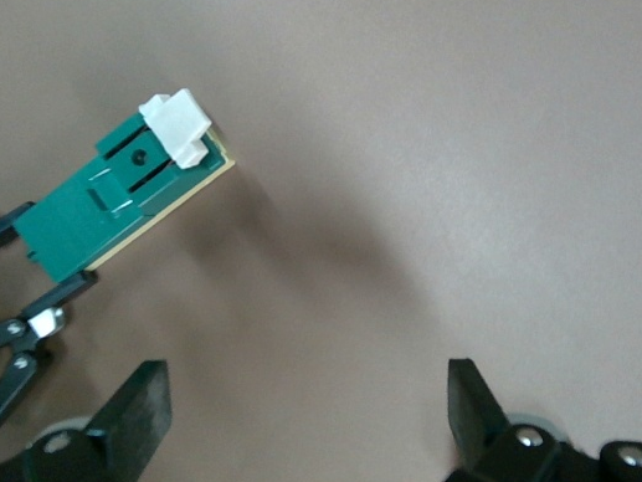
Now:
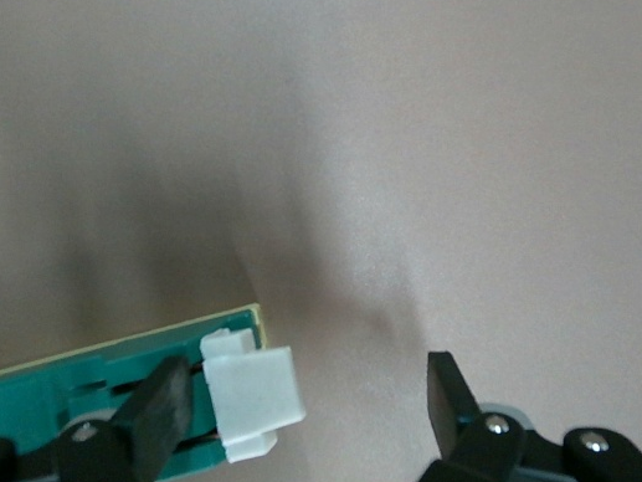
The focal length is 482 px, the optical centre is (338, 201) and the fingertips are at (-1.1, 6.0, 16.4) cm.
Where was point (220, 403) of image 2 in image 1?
[161, 135]
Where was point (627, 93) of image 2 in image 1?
out of view
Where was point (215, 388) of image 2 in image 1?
[156, 129]
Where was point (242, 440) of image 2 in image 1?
[181, 150]
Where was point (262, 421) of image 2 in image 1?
[187, 134]
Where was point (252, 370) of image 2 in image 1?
[172, 109]
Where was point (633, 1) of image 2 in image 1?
out of view
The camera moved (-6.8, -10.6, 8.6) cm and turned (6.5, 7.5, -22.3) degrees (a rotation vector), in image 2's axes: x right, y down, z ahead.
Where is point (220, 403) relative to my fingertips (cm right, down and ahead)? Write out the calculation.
Match in image 1: (161, 135)
Lens distortion: small
With the camera's turn undone = (161, 135) rotated by (-6.5, -7.5, 22.3) degrees = (121, 110)
Shift in y = 110 - 403 = -293 px
Pixels from centre = 110 - 201 = -91 px
Depth = (focal length * move down - pixels from centre * move ahead) / shift = (482 * (-10.6) - (-91) * 8.6) / (-293) = (-5109.2 - (-782.6)) / (-293) = -4326.6 / (-293) = 14.8 cm
Right of the camera = (x - centre x) * depth / focal length = (220 - 338) * 14.8 / 482 = -3.6 cm
Down from the camera = (y - centre y) * depth / focal length = (403 - 201) * 14.8 / 482 = 6.2 cm
From the fingertips = (right, down, depth) - fingertips = (-3.6, 6.2, 14.8) - (-1.1, 6.0, 16.4) = (-2.5, 0.2, -1.6) cm
Would closing now pinch that exact spot? maybe
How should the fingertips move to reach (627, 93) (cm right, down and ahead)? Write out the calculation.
Match in image 1: out of view, so can't triangulate
Estimated depth ~ 22.3 cm
Right of the camera ~ 13.5 cm
Down from the camera ~ -5.1 cm
From the fingertips = (right, down, depth) - fingertips = (13.5, -5.1, 22.3) - (-1.1, 6.0, 16.4) = (14.6, -11.1, 5.9) cm
Would closing now pinch that exact spot? no
